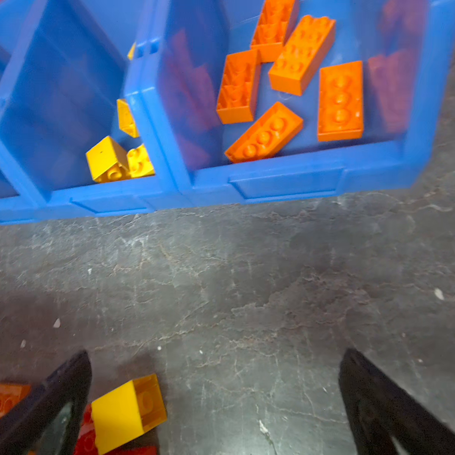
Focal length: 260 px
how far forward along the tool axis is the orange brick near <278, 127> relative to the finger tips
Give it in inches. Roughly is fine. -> 7
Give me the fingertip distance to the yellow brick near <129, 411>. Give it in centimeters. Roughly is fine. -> 12
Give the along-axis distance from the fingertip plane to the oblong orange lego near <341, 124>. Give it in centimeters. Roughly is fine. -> 15
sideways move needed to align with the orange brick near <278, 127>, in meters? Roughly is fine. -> right by 0.06
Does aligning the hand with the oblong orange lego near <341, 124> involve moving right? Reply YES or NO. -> YES
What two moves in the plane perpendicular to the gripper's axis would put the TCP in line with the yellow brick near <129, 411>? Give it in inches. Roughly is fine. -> left by 2 and down by 4
